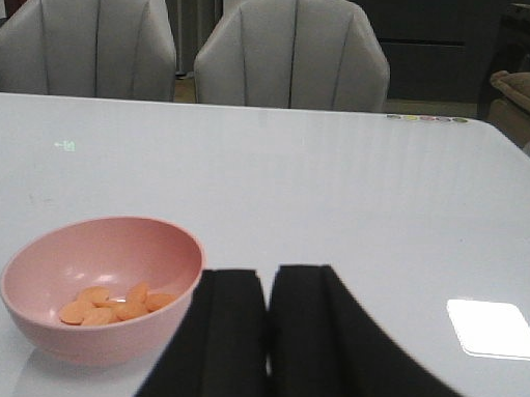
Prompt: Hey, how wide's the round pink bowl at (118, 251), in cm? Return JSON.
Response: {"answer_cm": 12.9}

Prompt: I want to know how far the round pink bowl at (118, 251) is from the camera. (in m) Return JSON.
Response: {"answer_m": 0.413}

